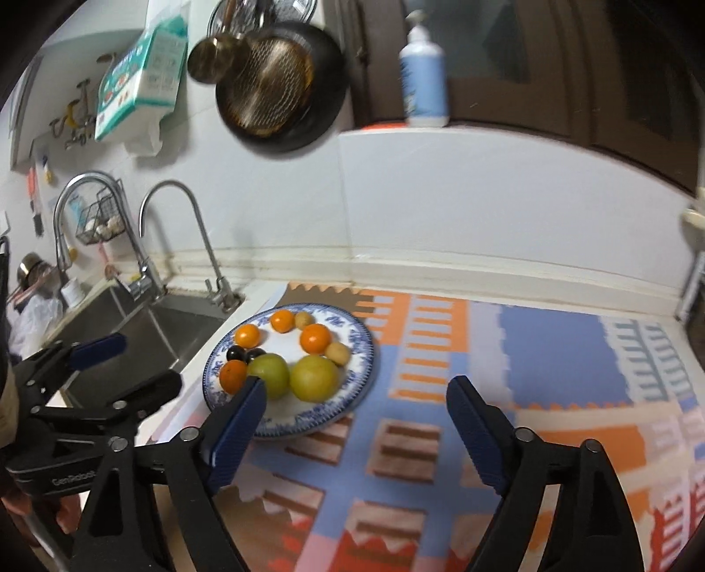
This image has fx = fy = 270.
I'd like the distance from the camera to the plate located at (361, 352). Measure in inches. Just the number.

12.2

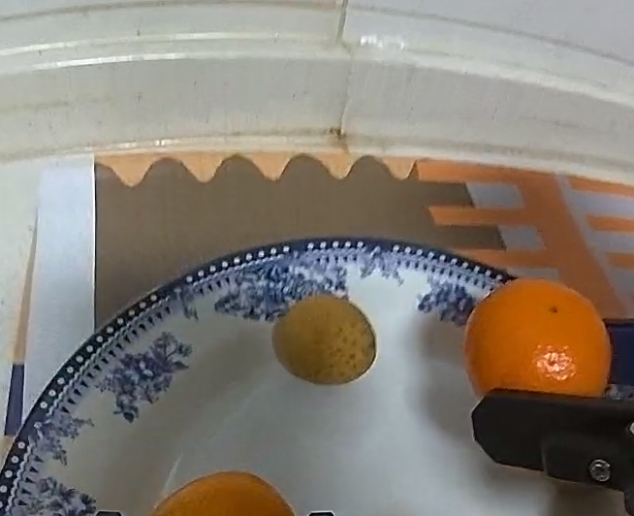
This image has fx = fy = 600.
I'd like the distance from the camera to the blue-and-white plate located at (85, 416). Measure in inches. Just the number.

5.6

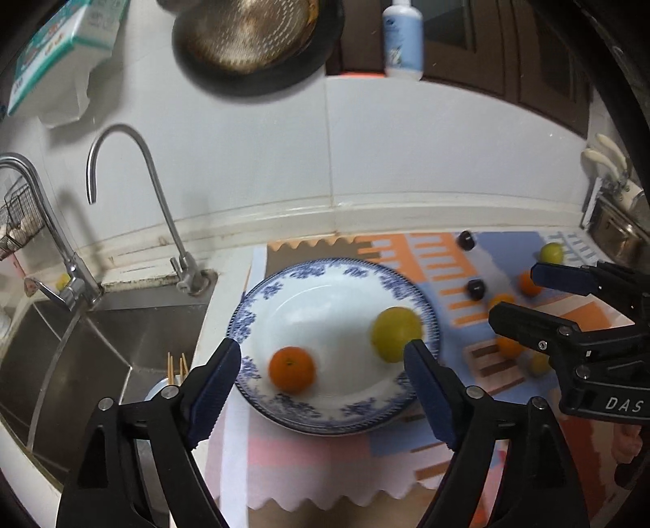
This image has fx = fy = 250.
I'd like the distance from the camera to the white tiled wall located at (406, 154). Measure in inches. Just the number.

13.0

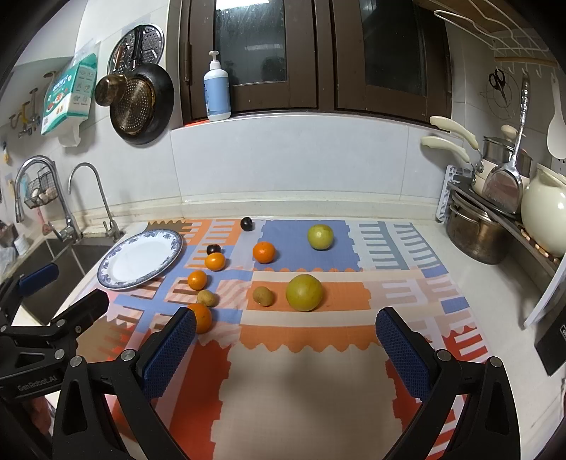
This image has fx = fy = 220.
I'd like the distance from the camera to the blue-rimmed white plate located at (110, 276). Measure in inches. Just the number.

13.3

